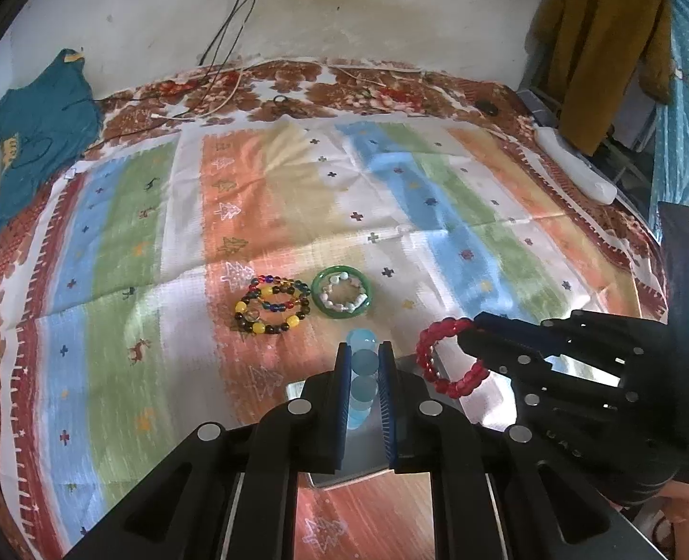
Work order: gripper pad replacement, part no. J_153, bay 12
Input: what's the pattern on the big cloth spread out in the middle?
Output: It has wide pastel stripes with small printed motifs such as trees and little crosses.
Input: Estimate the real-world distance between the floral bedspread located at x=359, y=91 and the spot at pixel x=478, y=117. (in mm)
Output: Measured point to point, the floral bedspread located at x=359, y=91 and the spot at pixel x=478, y=117 are 432 mm apart.
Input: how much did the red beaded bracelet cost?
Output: can't tell the price from a photo
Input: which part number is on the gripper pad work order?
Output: The part number is J_153.
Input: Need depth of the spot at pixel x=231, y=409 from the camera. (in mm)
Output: The distance from the camera to the spot at pixel x=231, y=409 is 251 mm.
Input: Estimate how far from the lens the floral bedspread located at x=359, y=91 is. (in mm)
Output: The floral bedspread located at x=359, y=91 lies at roughly 757 mm from the camera.
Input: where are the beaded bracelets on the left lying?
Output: on a cloth-covered surface, maybe a bed
